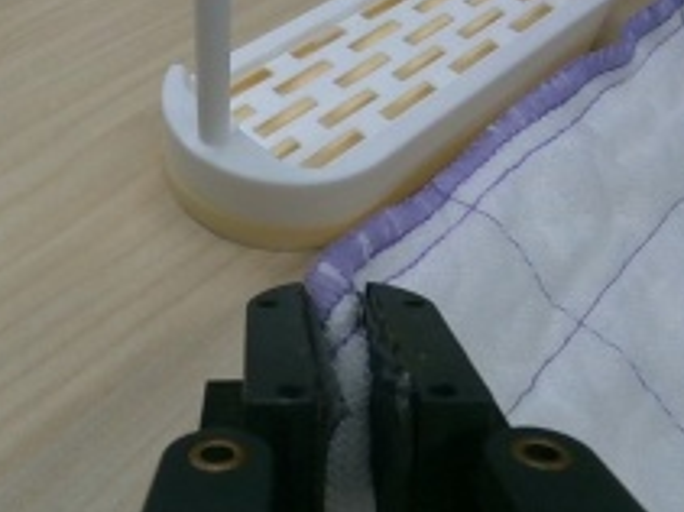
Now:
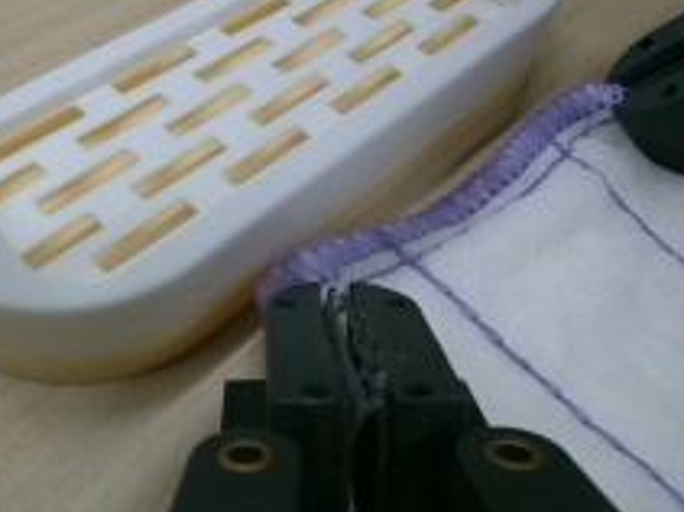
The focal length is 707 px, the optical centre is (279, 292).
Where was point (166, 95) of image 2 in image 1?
[330, 60]
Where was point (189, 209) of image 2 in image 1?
[359, 135]
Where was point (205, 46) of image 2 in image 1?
[352, 27]
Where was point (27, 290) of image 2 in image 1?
[278, 172]
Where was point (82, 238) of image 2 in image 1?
[287, 154]
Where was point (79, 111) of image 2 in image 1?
[269, 72]
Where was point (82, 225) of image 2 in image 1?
[286, 145]
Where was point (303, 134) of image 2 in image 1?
[431, 87]
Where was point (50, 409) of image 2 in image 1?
[273, 265]
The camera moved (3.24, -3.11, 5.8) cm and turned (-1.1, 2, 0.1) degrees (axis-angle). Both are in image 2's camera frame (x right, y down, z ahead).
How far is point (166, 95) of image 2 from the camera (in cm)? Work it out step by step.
In image 1: (330, 60)
Lens distortion: small
With the camera's turn undone = (330, 60) rotated by (1.1, -2, -0.1) degrees = (305, 45)
Shift in x = 305 − 166 = 139 px
Pixels from centre = 305 − 279 = 26 px
Depth = (focal length × move right − pixels from centre × move ahead) ÷ shift = (707 × 3.24 − 26 × 5.8) ÷ 139 = (2290.68 − 150.8) ÷ 139 = 2139.88 ÷ 139 = 15.4 cm
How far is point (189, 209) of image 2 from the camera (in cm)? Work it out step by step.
In image 1: (359, 135)
Lens distortion: small
With the camera's turn undone = (359, 135) rotated by (1.1, -2, -0.1) degrees = (334, 121)
Shift in x = 334 − 189 = 145 px
Pixels from centre = 334 − 279 = 55 px
Depth = (focal length × move right − pixels from centre × move ahead) ÷ shift = (707 × 3.24 − 55 × 5.8) ÷ 145 = (2290.68 − 319) ÷ 145 = 1971.68 ÷ 145 = 13.6 cm
